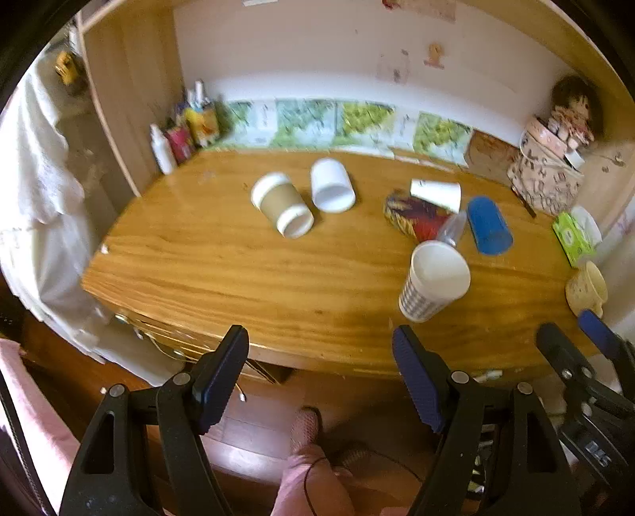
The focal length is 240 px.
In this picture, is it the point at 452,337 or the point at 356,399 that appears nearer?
the point at 452,337

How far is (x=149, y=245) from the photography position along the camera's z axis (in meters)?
0.360

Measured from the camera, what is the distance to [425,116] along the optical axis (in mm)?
475

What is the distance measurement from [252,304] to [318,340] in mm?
95

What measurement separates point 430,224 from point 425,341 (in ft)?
0.492

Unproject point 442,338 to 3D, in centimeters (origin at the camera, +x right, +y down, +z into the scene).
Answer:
(15.7, 9.4, 27.2)

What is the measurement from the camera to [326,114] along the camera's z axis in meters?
0.527

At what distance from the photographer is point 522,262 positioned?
340 millimetres

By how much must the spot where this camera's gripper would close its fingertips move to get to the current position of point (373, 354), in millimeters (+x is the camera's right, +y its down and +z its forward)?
(64, 69, 135)

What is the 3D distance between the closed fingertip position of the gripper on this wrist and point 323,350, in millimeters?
152

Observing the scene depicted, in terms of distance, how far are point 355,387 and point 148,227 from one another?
0.885 metres

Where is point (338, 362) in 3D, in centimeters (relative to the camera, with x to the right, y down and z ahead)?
(2.2, 11.1, 26.3)

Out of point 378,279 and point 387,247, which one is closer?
point 378,279

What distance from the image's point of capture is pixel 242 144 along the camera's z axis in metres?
0.544

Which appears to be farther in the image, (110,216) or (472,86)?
(110,216)

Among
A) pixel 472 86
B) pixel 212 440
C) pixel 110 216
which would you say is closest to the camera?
pixel 472 86

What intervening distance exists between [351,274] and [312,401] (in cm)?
74.1

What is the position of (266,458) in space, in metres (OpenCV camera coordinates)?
(-0.202, 0.754, 0.718)

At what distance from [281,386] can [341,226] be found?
0.765 m

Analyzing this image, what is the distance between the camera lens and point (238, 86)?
0.477 metres

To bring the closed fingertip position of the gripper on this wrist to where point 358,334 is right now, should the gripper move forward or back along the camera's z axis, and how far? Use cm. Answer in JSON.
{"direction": "forward", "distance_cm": 14.9}

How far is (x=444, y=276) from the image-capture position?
9.44 inches

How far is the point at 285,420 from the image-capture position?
80.9 cm

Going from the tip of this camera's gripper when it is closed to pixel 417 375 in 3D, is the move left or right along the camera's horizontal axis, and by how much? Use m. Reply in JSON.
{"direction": "right", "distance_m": 0.038}

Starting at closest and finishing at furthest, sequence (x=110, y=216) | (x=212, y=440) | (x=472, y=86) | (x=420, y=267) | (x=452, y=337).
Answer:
(x=420, y=267) → (x=452, y=337) → (x=472, y=86) → (x=110, y=216) → (x=212, y=440)

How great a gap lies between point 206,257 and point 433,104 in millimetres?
589

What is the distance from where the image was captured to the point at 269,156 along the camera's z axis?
50.3cm
